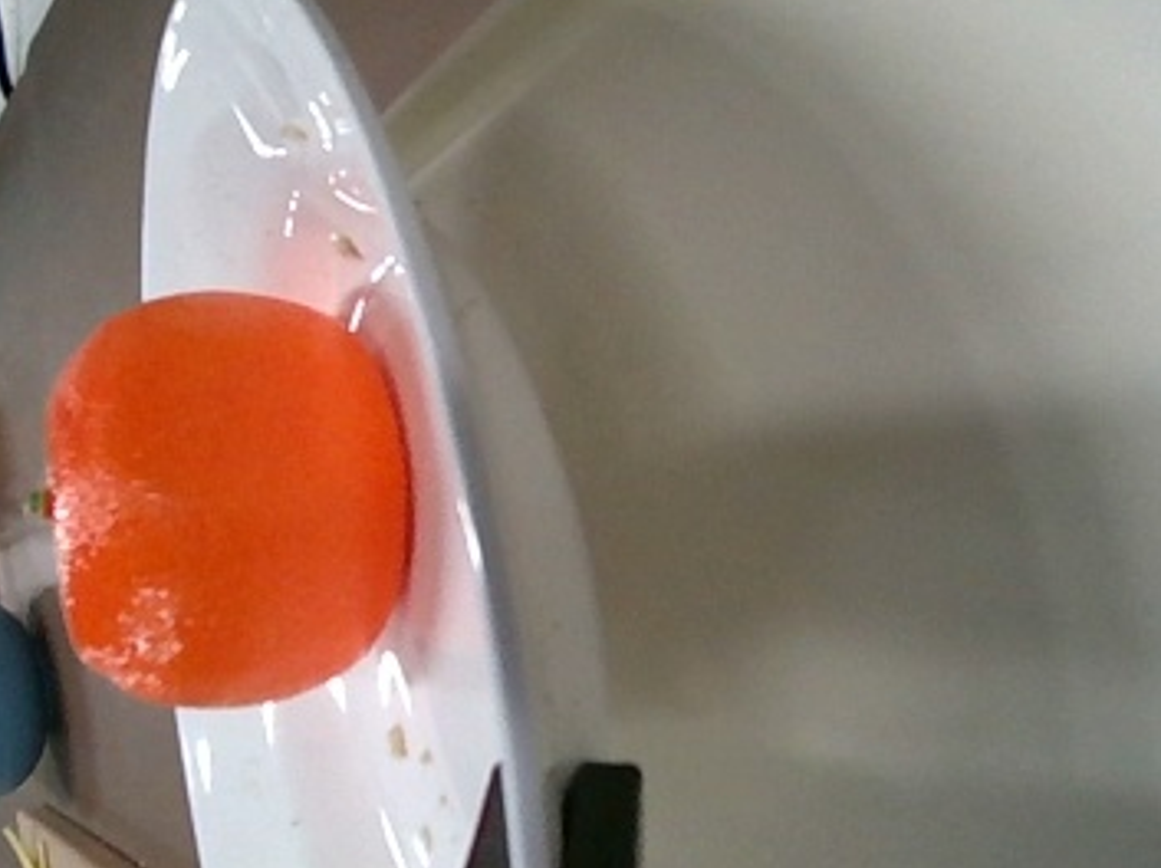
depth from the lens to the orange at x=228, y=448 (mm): 189
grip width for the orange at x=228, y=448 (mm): 52
